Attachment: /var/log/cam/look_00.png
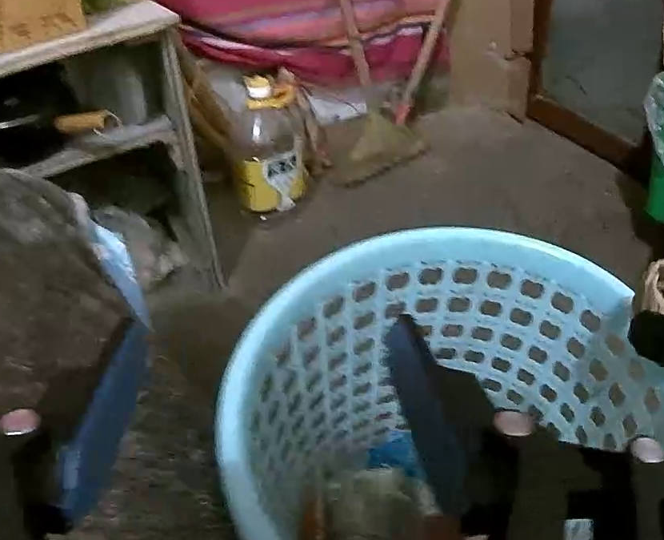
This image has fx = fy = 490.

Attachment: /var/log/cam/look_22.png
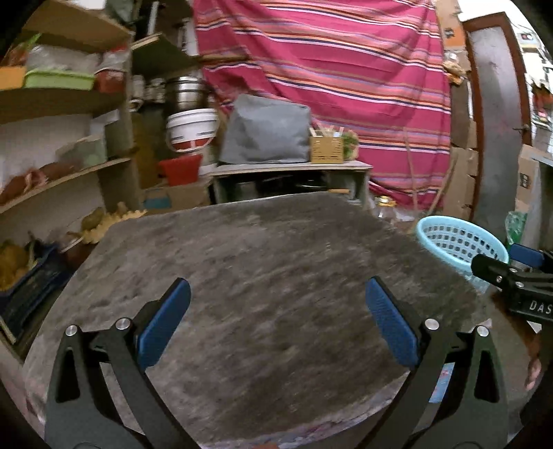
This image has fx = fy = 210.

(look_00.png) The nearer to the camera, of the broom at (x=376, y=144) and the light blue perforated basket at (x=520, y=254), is the light blue perforated basket.
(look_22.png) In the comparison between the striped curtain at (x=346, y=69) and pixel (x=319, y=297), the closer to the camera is pixel (x=319, y=297).
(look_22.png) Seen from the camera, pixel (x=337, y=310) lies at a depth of 9.3 inches.
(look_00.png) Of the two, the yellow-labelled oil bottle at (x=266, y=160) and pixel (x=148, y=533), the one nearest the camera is pixel (x=148, y=533).
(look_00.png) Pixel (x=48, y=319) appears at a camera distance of 10.1 inches.
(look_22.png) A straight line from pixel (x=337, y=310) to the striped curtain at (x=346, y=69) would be 55.8 inches long.
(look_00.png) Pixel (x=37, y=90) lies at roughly 27.2 inches from the camera.
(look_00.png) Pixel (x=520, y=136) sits 58.3 inches from the camera.
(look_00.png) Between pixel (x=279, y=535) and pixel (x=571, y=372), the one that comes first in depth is pixel (x=279, y=535).
